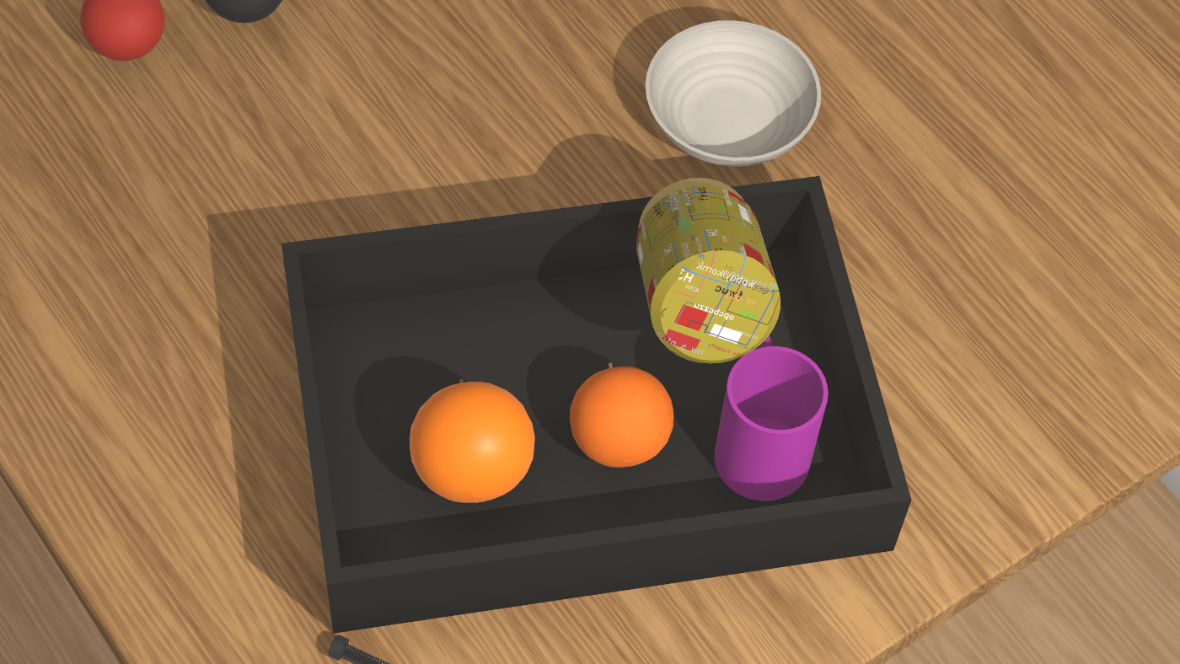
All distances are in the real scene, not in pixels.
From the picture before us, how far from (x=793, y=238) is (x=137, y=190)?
0.480 meters

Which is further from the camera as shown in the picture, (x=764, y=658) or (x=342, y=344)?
(x=342, y=344)

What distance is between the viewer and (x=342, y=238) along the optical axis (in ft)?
5.129

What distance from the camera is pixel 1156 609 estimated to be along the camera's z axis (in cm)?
224.1

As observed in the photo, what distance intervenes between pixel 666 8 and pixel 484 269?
0.978 ft

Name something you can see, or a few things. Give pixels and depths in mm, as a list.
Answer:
- mug (775,404): 1564 mm
- bowl (732,93): 1732 mm

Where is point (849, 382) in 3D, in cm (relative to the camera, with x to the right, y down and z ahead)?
(17.7, 3.5, 155.8)

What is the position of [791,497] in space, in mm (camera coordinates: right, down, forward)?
(138, 113, 1554)

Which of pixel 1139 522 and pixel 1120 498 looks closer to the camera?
pixel 1120 498

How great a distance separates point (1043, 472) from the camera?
1576 millimetres

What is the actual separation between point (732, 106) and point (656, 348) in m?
0.223

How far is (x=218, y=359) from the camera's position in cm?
159.6

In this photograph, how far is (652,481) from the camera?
61.27 inches

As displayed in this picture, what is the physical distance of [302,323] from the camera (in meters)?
1.526

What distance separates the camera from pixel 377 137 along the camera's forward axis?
1.701m

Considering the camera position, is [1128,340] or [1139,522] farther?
[1139,522]

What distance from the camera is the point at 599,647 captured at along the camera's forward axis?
4.901ft

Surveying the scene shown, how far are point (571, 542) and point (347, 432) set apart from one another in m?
0.204
